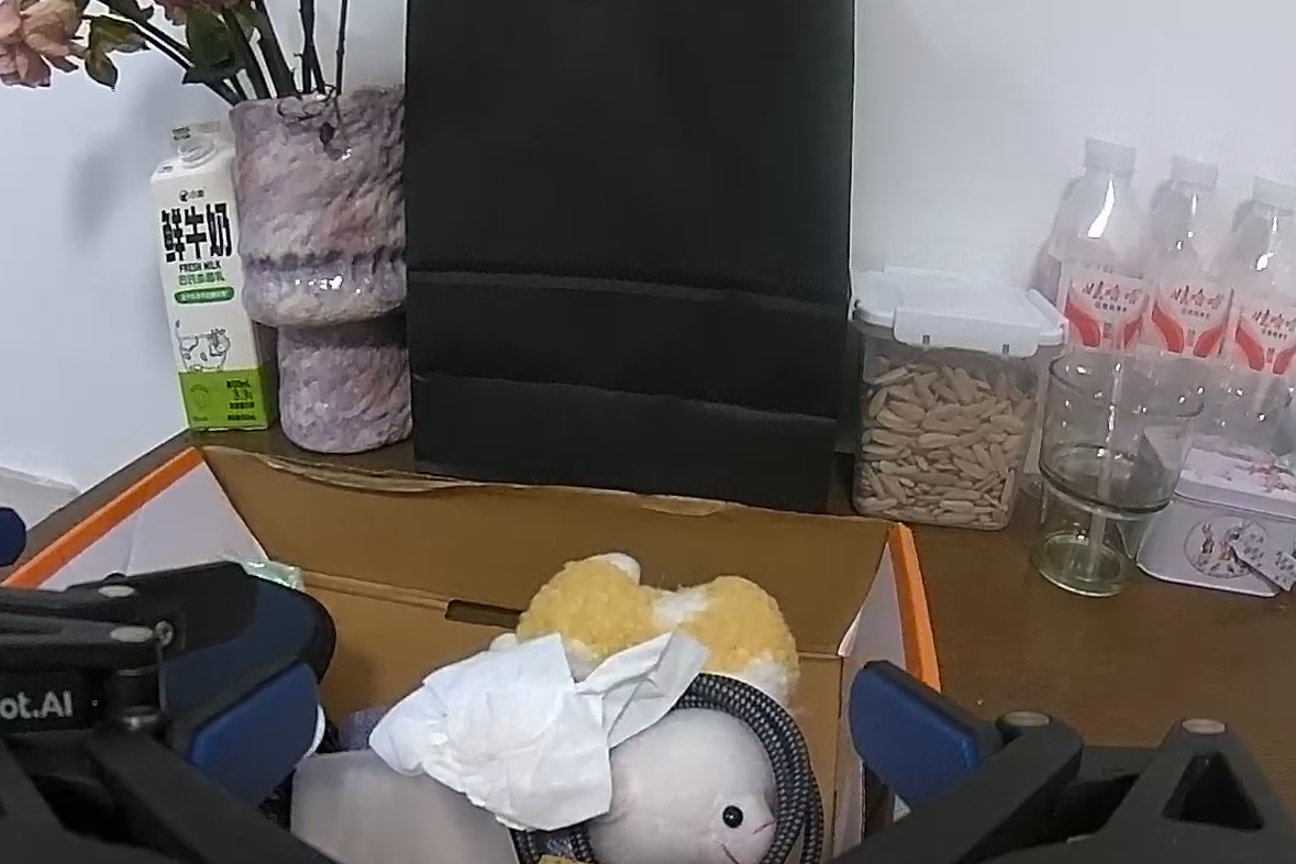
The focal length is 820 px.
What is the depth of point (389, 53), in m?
0.519
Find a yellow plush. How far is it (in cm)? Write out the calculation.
Location: (599, 604)
Opposite edges: (530, 604), (794, 642)
Apparent size = sqrt((794 - 530)^2 + (642 - 604)^2) = 267 px
Real size: about 9.7 cm
Depth = focal length * real size / apparent size = 820 * 9.7 / 267 = 29.8 cm
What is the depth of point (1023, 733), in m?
0.083
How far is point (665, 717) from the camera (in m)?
0.238
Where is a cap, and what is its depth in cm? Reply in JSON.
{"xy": [1112, 157], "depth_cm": 37.3}
